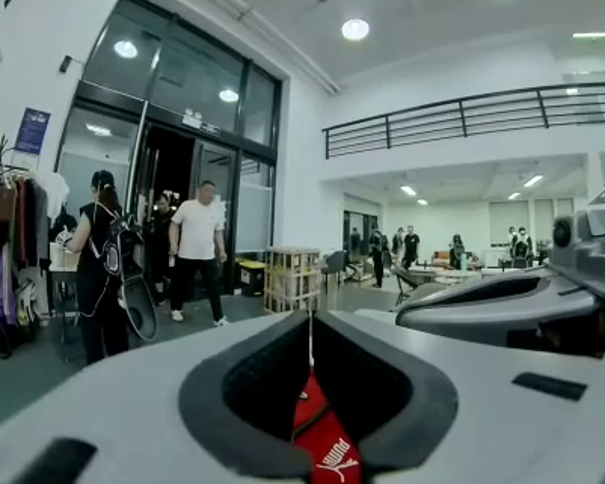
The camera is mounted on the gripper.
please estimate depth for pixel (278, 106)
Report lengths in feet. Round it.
14 feet

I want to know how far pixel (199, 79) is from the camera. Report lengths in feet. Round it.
10 feet

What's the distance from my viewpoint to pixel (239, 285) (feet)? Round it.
13 feet

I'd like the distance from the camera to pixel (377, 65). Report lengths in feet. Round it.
14 feet

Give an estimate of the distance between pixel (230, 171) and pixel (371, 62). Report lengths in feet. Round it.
13 feet

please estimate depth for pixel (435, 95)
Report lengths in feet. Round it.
12 feet

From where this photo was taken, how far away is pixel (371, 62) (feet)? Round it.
13 feet

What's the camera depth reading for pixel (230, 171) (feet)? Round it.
12 feet

